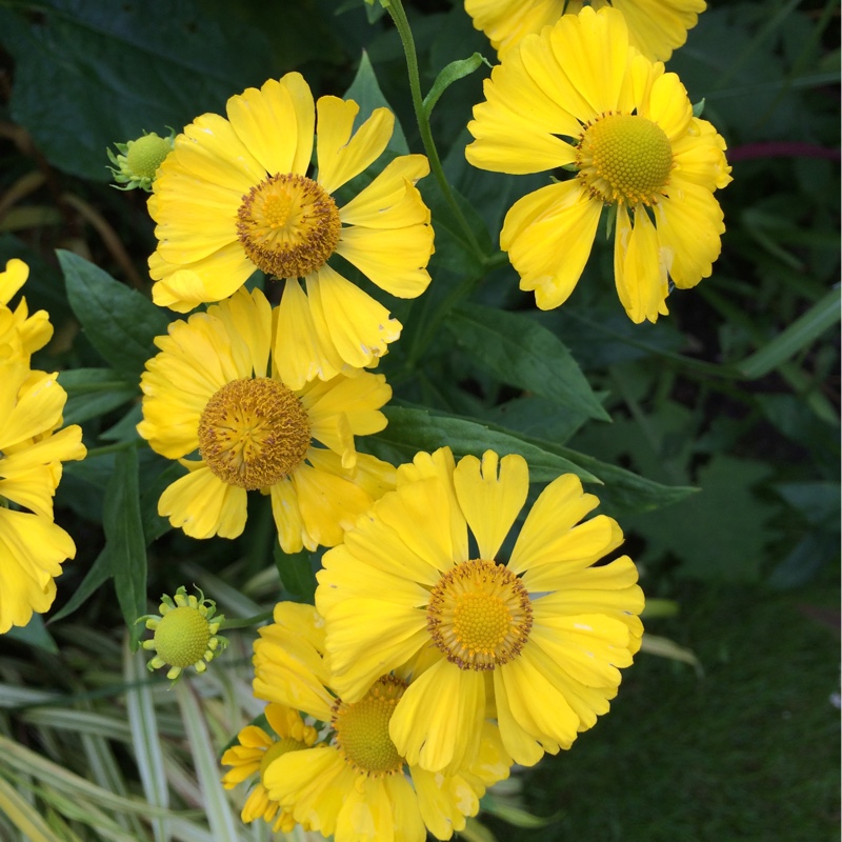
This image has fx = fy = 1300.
### Please tell me the depth of the golden flower disc near x=254, y=433 as seen from the camera. Roughly is fine.
23 cm

### How far does the camera sit from the serrated leaf near x=125, y=538? Roughly is fine.
25 cm

### Any idea how far the point at x=398, y=422 is from the golden flower disc near x=254, y=433? Roughly is fine.
3 cm

